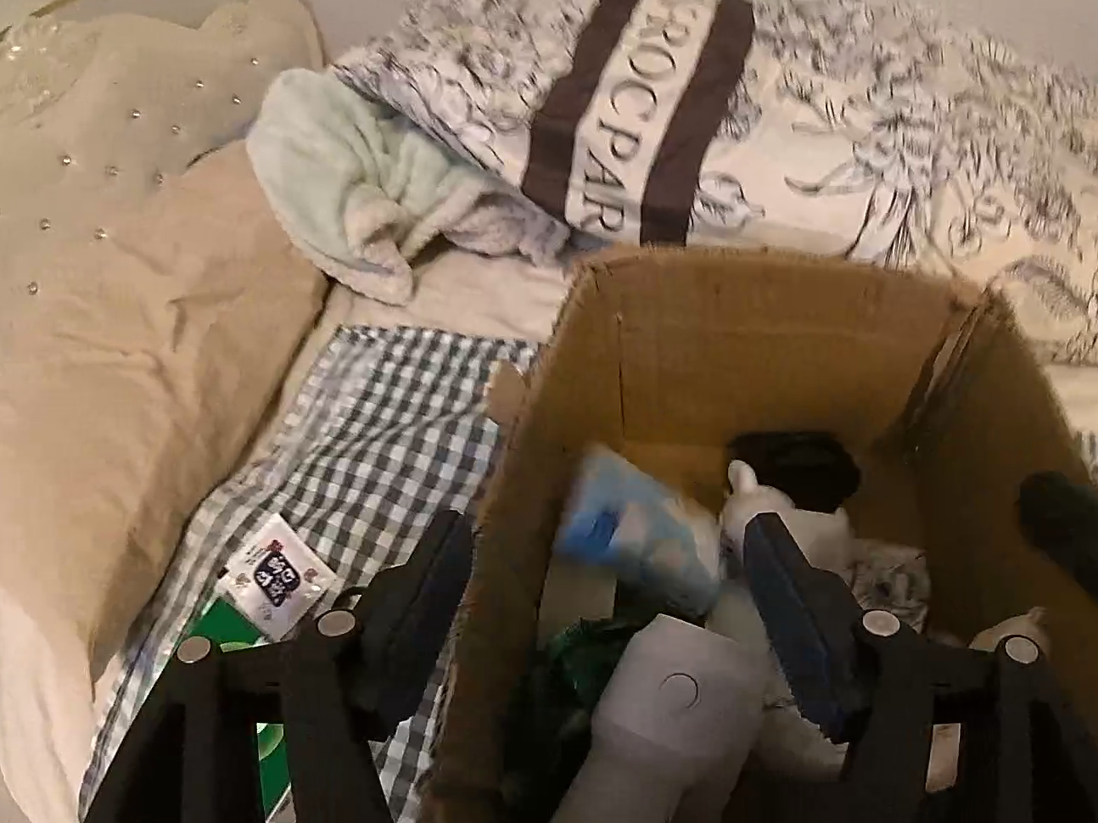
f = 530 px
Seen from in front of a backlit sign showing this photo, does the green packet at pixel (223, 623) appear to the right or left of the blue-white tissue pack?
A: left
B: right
A

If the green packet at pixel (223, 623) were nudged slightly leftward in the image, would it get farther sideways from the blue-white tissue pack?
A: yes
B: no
A

